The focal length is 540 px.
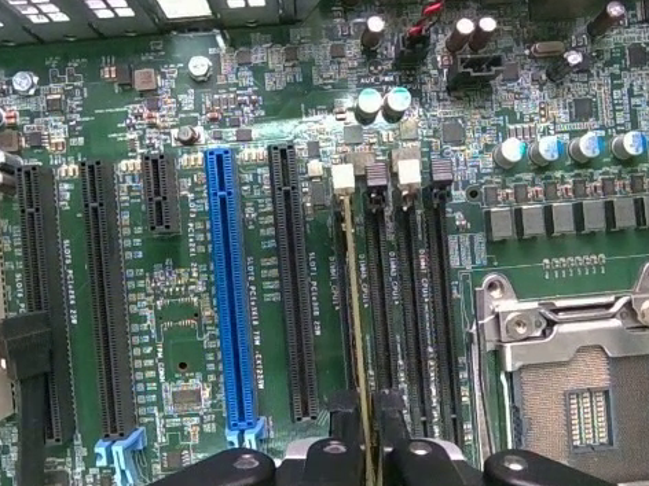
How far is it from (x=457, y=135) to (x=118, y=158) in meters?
0.115

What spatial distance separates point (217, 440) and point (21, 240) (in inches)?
3.63

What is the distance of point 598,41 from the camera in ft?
0.615

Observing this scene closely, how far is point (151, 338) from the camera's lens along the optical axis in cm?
18.3

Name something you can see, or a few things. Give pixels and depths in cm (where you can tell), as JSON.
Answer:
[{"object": "ram", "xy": [358, 323]}, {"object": "processor socket", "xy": [585, 400], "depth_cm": 18.3}, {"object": "green motherboard", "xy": [184, 323], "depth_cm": 18.3}]

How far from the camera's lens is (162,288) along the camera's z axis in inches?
7.21

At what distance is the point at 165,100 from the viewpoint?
0.184 m

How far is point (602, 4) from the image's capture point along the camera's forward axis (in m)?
0.186

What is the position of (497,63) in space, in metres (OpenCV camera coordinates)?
(0.057, -0.059, 0.178)

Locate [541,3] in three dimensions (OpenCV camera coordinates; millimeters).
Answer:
(72, -80, 178)

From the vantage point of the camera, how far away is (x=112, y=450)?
0.549 ft

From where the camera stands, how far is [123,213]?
18.3cm

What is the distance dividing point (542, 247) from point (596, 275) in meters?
0.021

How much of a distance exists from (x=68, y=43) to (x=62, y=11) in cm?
2.1

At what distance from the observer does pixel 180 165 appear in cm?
18.4
